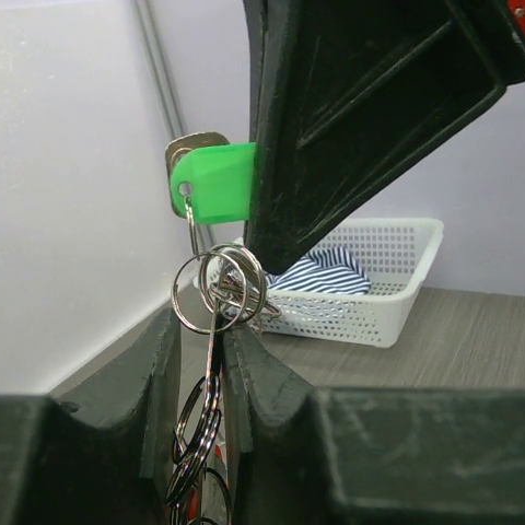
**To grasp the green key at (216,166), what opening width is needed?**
Around 2.3 cm across.

